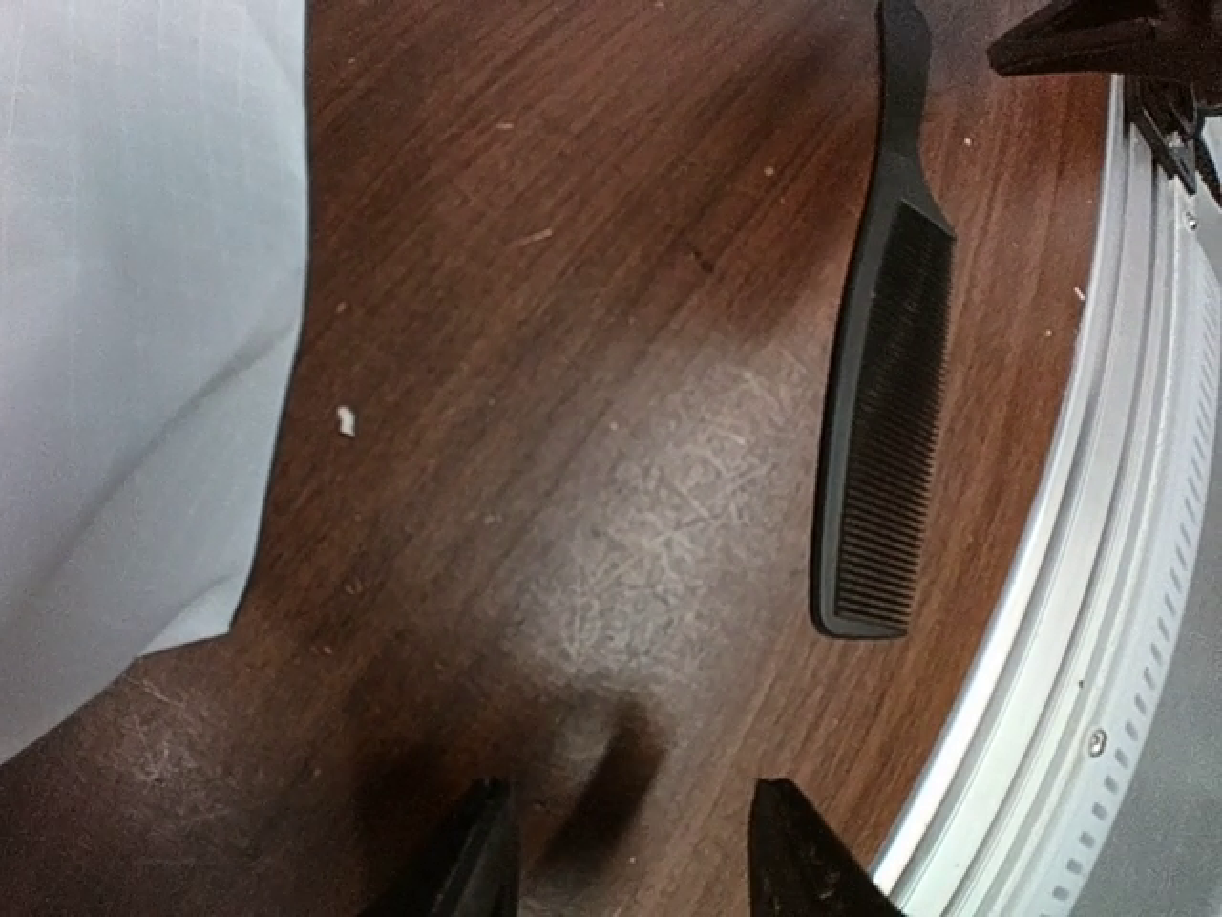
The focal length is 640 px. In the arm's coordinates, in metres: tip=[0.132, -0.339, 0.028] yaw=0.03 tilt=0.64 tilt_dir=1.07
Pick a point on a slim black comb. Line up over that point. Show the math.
Slim black comb: pixel (884, 386)
Going straight down, the gripper lands at: (595, 772)
Error right in the image ~ 0.069 m
Error up in the image ~ 0.081 m
Image right, in the arm's axes = (cos(yaw), sin(yaw)) = (cos(0.03), sin(0.03)) = (1.000, 0.030)
Image up, in the arm's axes = (-sin(yaw), cos(yaw)) = (-0.030, 1.000)
Move = error right * image right + error up * image up = 0.069 * (1.000, 0.030) + 0.081 * (-0.030, 1.000) = (0.067, 0.083) m
New position = tip + move = (0.132, -0.339) + (0.067, 0.083) = (0.199, -0.256) m
Length of the move = sqrt(0.067**2 + 0.083**2) = 0.107 m
Lined up before the move (within 0.02 m)? 0.107 >= 0.02, so no
